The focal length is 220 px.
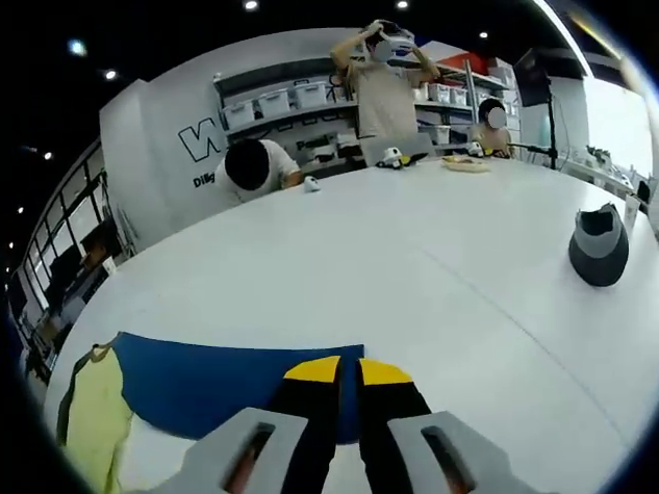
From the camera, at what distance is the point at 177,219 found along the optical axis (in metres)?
2.193

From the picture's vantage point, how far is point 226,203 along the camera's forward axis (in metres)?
2.417

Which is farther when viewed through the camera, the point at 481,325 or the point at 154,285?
the point at 154,285

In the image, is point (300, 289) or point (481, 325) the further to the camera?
point (300, 289)

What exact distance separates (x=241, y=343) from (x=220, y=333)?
42 millimetres

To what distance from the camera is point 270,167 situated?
1.058 m

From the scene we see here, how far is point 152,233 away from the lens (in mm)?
2039

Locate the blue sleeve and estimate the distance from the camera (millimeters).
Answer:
(226, 378), 166 millimeters

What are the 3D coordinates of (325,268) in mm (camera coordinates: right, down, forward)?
(-6, 31, 306)

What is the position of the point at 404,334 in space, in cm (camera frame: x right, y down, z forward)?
(6.7, 7.8, 17.8)

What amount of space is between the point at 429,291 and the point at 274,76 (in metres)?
2.582

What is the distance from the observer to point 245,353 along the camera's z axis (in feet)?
0.632

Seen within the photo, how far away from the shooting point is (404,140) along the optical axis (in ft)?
3.156

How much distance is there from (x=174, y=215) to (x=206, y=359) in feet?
8.802

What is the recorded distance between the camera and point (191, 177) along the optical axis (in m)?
2.147

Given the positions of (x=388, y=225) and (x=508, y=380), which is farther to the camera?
(x=388, y=225)

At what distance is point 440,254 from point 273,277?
242 millimetres

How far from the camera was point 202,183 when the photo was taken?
223.6cm
